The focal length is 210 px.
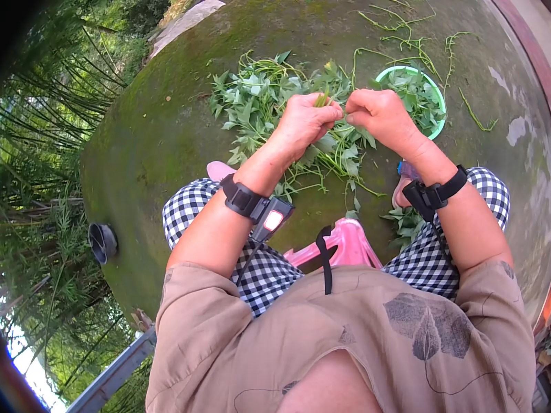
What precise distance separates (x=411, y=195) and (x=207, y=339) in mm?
342

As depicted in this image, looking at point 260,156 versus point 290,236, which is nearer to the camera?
point 260,156

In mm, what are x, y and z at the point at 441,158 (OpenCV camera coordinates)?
(223, -67, 219)

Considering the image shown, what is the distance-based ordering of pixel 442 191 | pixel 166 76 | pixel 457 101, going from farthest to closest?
pixel 166 76 → pixel 457 101 → pixel 442 191

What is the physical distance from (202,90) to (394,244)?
104.5 cm

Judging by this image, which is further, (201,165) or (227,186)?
(201,165)

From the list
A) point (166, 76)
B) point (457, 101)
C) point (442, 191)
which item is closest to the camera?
point (442, 191)

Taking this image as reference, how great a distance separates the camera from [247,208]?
28.2 centimetres

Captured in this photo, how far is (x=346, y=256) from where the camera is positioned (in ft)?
1.787

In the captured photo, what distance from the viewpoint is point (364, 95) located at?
242 millimetres

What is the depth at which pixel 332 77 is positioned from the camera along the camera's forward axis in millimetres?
656

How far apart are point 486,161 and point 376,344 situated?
3.133ft

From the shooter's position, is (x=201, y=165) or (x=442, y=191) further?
(x=201, y=165)

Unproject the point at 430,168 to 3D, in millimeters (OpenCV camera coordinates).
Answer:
(204, -52, 224)

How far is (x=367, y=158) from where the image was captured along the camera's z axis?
69.9 centimetres

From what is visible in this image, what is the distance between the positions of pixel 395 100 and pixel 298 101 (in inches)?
5.33

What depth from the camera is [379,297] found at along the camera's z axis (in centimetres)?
21.2

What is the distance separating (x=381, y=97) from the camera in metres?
0.223

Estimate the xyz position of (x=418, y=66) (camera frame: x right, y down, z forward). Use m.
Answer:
(0.556, -0.581, 0.573)

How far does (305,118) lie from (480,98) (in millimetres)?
960

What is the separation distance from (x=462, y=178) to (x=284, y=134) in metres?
0.260

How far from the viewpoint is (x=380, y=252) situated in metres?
0.760

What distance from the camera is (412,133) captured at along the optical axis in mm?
229
